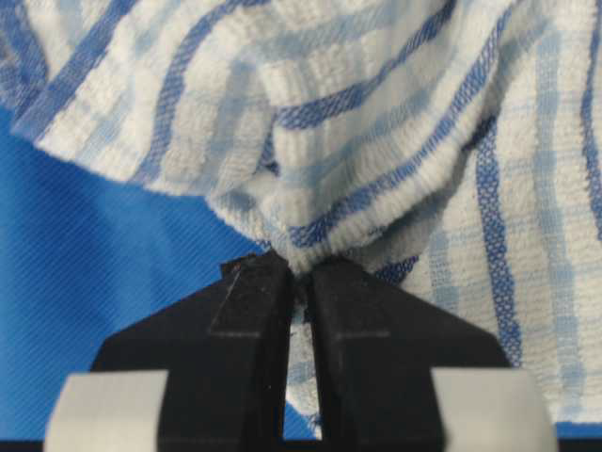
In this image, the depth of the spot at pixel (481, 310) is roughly 0.16 metres.
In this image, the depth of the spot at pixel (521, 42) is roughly 0.15 metres.
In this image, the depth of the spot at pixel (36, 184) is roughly 0.17 metres.
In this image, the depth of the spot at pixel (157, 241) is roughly 0.17 metres.
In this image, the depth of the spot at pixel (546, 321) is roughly 0.16 metres.
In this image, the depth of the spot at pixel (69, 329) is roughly 0.18 metres.
